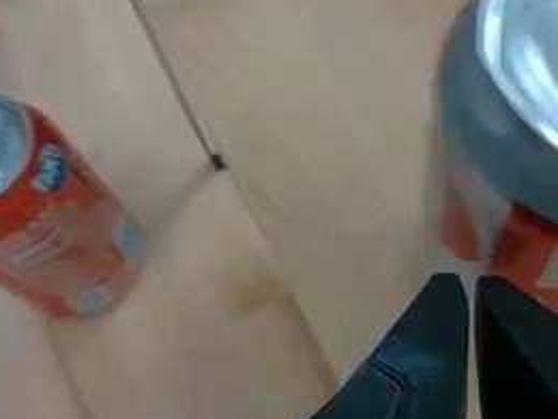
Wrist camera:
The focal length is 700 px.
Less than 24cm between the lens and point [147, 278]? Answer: no
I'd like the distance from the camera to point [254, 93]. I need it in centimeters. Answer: Depth: 25.0cm.
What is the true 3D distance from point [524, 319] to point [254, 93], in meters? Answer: Looks like 0.179m.
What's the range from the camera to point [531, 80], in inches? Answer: About 4.3in from the camera.
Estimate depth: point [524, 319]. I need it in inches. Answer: It's about 3.3in away.
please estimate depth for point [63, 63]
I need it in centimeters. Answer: It's 45.5cm away.
